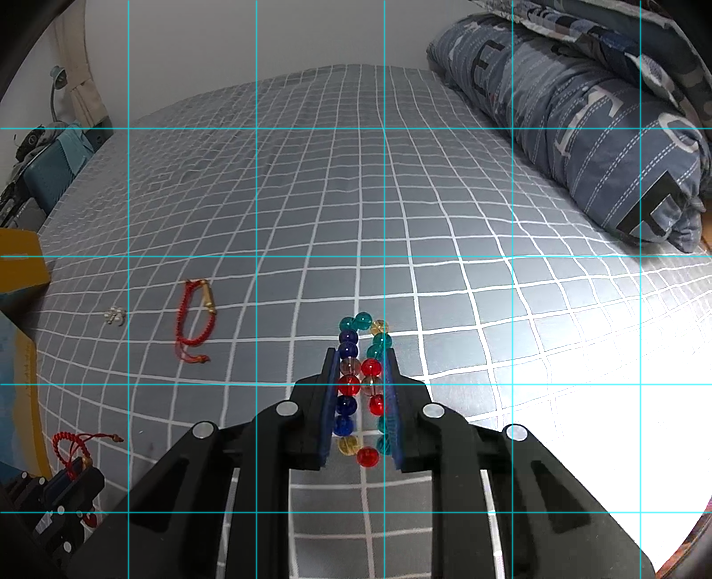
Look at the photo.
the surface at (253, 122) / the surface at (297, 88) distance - 22.4 cm
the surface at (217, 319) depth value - 21.5 cm
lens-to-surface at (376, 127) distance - 49.1 cm
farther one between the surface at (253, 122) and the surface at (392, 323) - The surface at (253, 122)
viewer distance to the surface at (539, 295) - 21.6 cm
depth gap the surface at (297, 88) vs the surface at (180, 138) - 8.5 cm
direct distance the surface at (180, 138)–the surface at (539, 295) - 88.2 cm
